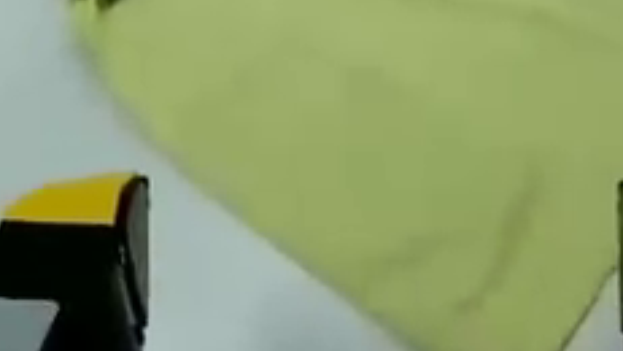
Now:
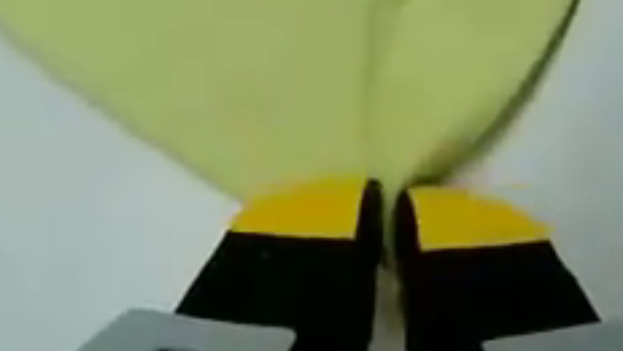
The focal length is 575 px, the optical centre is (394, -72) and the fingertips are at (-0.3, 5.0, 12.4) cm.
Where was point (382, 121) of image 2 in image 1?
[517, 298]
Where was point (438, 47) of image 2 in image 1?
[559, 240]
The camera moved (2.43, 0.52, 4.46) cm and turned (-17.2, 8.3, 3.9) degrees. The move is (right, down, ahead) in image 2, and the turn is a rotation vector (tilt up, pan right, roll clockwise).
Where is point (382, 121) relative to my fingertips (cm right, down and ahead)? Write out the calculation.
Match in image 1: (517, 298)
Lens distortion: too large to triangulate
Depth by eye ≈ 13.2 cm
Right of the camera ≈ -0.3 cm
Down from the camera ≈ 4.6 cm
From the fingertips = (right, down, depth) - fingertips = (-0.3, 4.6, 13.2) - (-0.3, 5.0, 12.4) = (0.0, -0.4, 0.8) cm
Is that point where the fingertips would close? maybe
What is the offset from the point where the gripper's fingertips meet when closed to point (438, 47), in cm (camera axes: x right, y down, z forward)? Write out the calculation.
Match in image 1: (559, 240)
Lens distortion: too large to triangulate
Depth by eye ≈ 14.2 cm
Right of the camera = (x - centre x) · depth / focal length = (438 - 394) · 14.2 / 575 = 1.1 cm
Down from the camera = (y - centre y) · depth / focal length = (47 - (-72)) · 14.2 / 575 = 2.9 cm
From the fingertips = (right, down, depth) - fingertips = (1.1, 2.9, 14.2) - (-0.3, 5.0, 12.4) = (1.4, -2.1, 1.8) cm
Is that point where the fingertips would close? no
